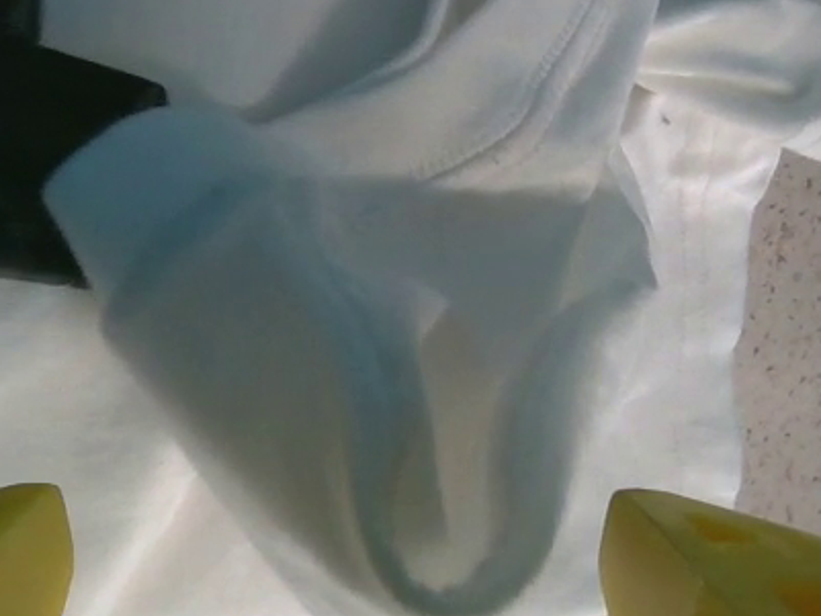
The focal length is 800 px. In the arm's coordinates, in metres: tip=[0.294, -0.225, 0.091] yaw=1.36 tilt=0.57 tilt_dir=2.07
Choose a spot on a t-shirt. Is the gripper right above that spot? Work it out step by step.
T-shirt: at (347, 361)
Where the gripper would land: (273, 469)
Gap right in the image ≈ 0.011 m
Gap up in the image ≈ 0.015 m
Image right, in the arm's axes = (cos(yaw), sin(yaw)) = (cos(1.36), sin(1.36)) = (0.209, 0.978)
Image up, in the arm's axes = (-sin(yaw), cos(yaw)) = (-0.978, 0.209)
Move = gap right * image right + gap up * image up = 0.011 * (0.209, 0.978) + 0.015 * (-0.978, 0.209) = (-0.012, 0.014) m
Target = tip + move = (0.294, -0.225) + (-0.012, 0.014) = (0.282, -0.211) m
Distance to move = sqrt((-0.012)^2 + 0.014^2) = 0.018 m
Lined up (within 0.02 m)? 0.018 < 0.02, so yes
